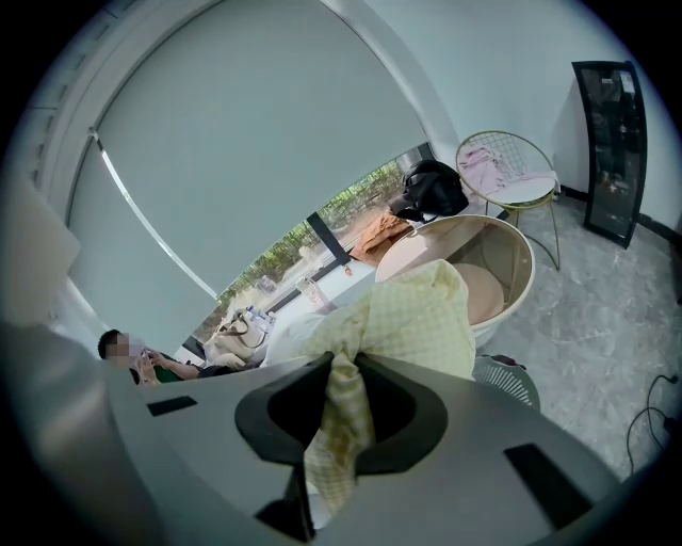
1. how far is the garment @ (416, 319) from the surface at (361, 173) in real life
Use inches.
Somewhere around 37.0 in.
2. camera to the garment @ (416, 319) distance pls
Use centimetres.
Somewhere near 10.3 cm.
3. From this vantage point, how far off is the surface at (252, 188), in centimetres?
Roughly 72.9 cm.
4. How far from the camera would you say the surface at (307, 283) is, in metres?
Its depth is about 0.885 m.
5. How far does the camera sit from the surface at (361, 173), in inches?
32.3 in, roughly.
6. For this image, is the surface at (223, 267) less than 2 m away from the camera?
yes
